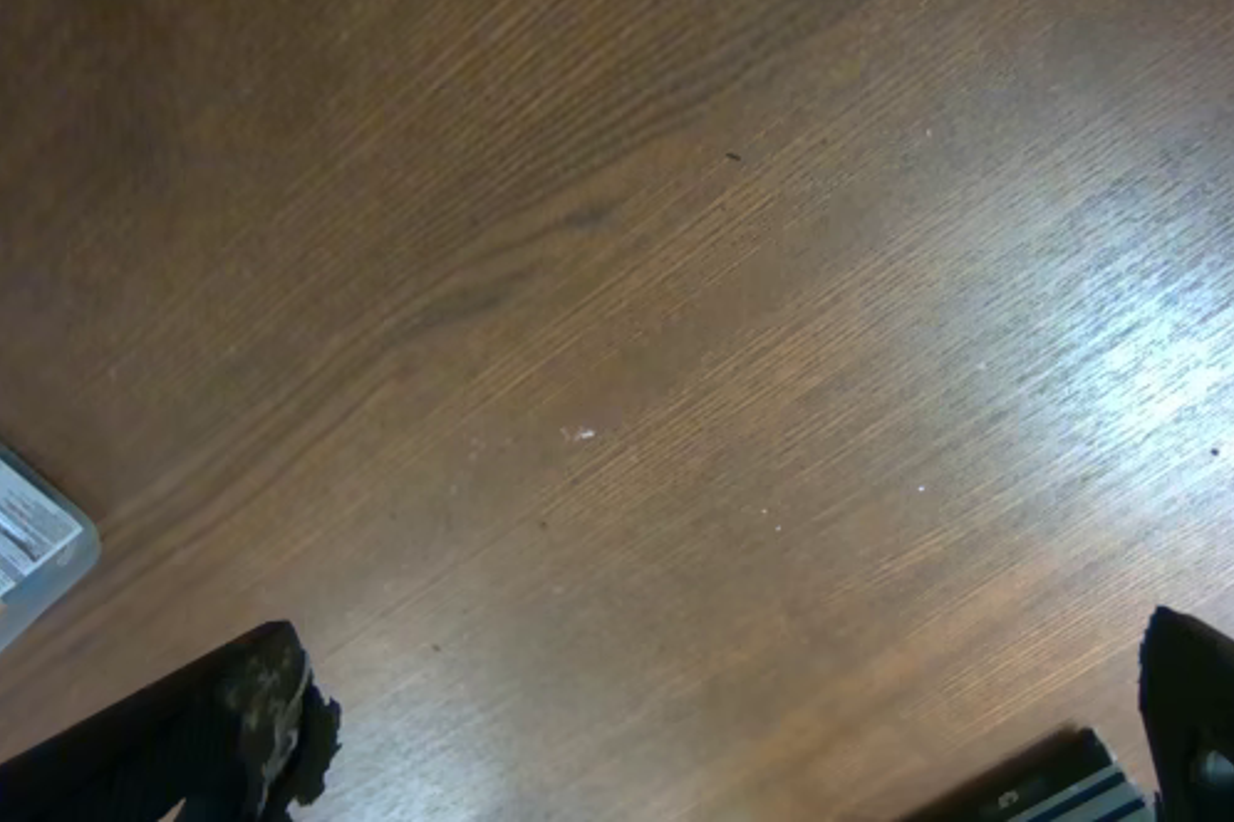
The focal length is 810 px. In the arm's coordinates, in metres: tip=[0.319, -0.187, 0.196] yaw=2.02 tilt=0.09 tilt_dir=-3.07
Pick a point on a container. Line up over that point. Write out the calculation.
Container: at (3, 545)
Going straight down, the gripper lands at: (677, 279)
Offset right in the picture ≈ -0.236 m
Offset up in the picture ≈ -0.086 m
Picture right, in the arm's axes = (cos(yaw), sin(yaw)) = (cos(2.02), sin(2.02)) = (-0.434, 0.901)
Picture up, in the arm's axes = (-sin(yaw), cos(yaw)) = (-0.901, -0.434)
Move = offset right × picture right + offset up × picture up = -0.236 × (-0.434, 0.901) + (-0.086) × (-0.901, -0.434) = (0.180, -0.175) m
Target = tip + move = (0.319, -0.187) + (0.180, -0.175) = (0.499, -0.362) m
Distance to move = √(0.180² + (-0.175)²) = 0.251 m
Lined up already (within 0.02 m)? 0.251 ≥ 0.02, so no
